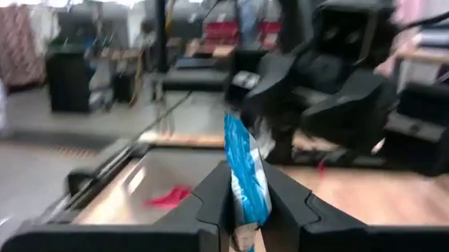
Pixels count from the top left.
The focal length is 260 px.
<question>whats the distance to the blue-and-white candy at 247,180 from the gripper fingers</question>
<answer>My estimate: 32mm.</answer>
